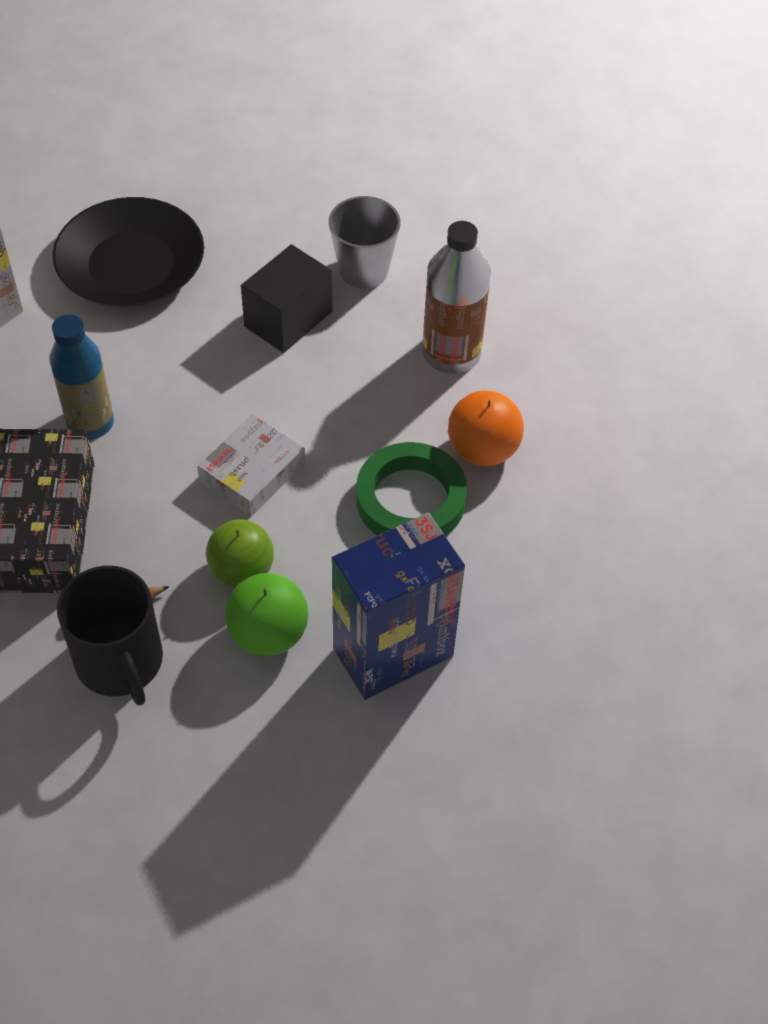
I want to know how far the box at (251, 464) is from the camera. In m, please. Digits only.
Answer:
1.45
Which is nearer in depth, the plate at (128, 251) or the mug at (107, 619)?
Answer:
mug
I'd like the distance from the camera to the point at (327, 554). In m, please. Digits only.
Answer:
1.43
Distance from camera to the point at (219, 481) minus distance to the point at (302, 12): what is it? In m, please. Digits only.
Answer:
-0.46
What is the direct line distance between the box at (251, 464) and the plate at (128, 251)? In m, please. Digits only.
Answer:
0.35
